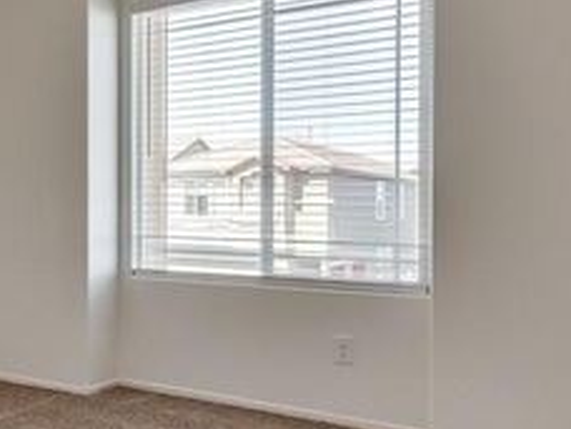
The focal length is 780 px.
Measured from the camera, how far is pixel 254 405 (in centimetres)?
397

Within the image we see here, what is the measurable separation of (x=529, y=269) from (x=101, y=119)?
2.25m

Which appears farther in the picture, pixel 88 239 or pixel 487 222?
pixel 88 239

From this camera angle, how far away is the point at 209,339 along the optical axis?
13.4 feet

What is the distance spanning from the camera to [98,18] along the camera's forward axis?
415 centimetres

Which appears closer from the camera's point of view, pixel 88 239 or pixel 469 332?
pixel 469 332

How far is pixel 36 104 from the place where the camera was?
4211mm

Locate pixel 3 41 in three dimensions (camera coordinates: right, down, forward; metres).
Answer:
(-1.63, -1.01, 4.31)

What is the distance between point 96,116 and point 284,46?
3.48 ft

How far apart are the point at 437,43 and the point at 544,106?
0.48 m

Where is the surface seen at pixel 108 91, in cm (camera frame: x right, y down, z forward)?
(-98, -68, 424)

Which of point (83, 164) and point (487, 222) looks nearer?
point (487, 222)

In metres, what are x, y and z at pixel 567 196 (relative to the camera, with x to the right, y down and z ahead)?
(0.98, -0.06, 3.15)

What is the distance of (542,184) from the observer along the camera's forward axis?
319 cm

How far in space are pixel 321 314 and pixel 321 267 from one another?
0.75ft

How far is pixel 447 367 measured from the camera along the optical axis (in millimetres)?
3343

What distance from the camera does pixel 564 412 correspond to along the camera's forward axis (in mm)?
3159

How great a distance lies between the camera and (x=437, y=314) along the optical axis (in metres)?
3.37

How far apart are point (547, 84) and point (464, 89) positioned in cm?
29

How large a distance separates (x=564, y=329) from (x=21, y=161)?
282 centimetres

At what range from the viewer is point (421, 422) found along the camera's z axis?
3670 millimetres
